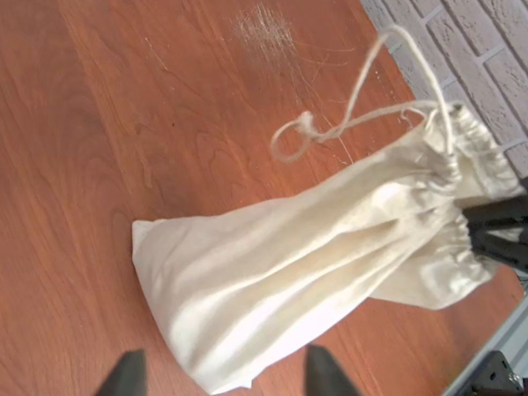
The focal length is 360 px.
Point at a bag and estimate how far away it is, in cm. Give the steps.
Position in the image: (252, 277)
Endpoints: (174, 355), (480, 122)
Size in pixels = √((480 − 174)² + (355 − 122)²) = 385 px
Real size ≈ 20.4 cm
Depth = focal length × real size ÷ size in pixels = 360 × 20.4 ÷ 385 = 19.1 cm
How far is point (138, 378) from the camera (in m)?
0.084
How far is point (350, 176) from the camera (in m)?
0.193
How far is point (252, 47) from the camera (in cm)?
55.8
